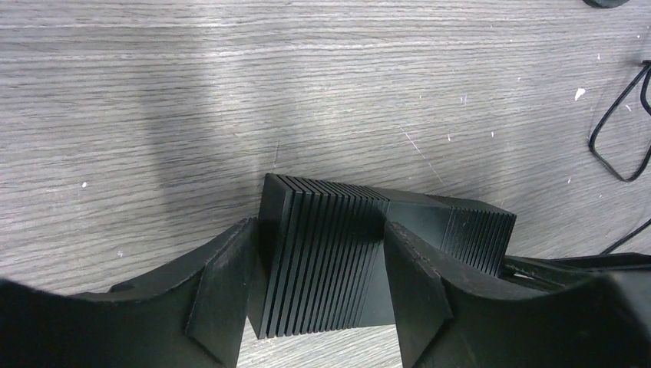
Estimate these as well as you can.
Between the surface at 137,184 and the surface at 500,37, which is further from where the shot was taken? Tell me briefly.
It's the surface at 500,37.
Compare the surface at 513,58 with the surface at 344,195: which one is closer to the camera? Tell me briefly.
The surface at 344,195 is in front.
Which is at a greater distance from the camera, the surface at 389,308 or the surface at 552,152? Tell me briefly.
That's the surface at 552,152.
